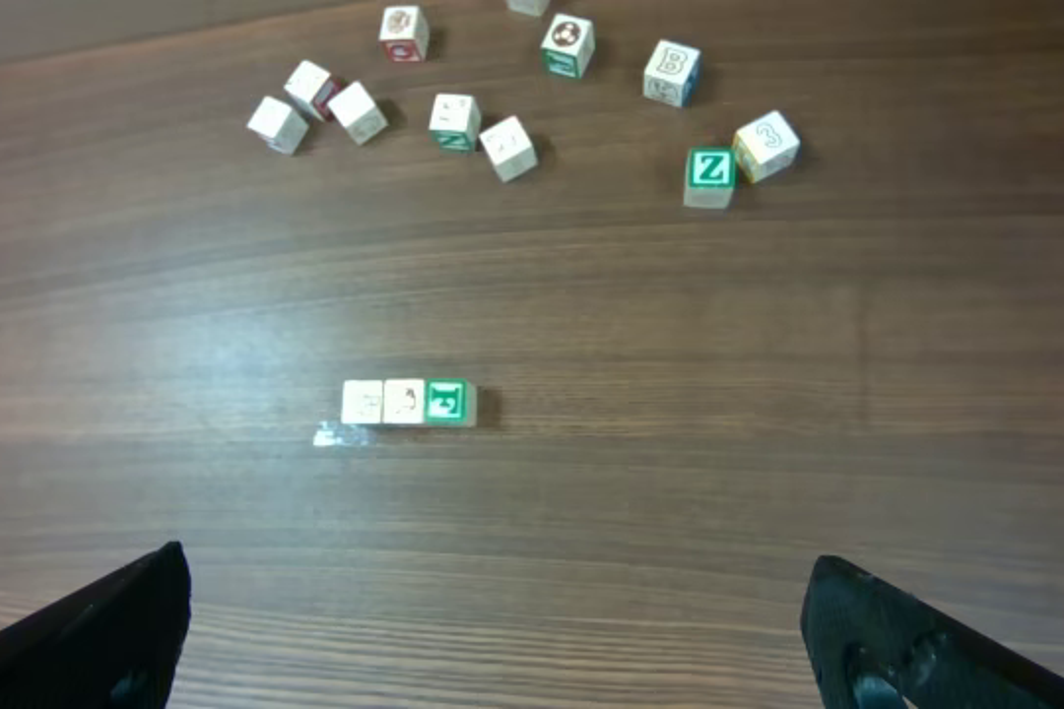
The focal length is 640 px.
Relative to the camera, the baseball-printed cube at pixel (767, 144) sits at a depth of 427 mm.
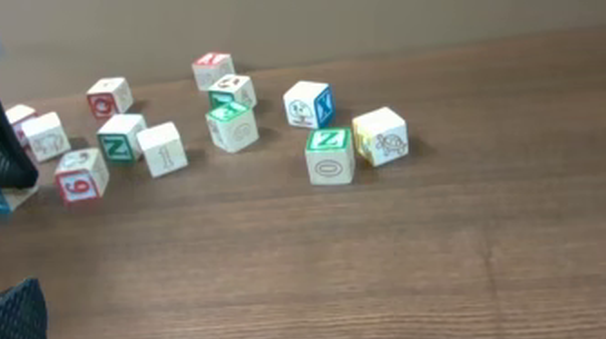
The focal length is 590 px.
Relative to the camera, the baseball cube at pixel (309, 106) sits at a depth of 500 mm.
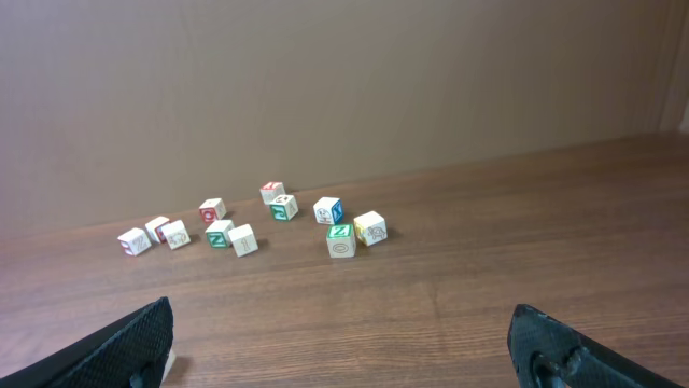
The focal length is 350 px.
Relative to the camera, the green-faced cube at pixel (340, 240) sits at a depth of 430 mm.
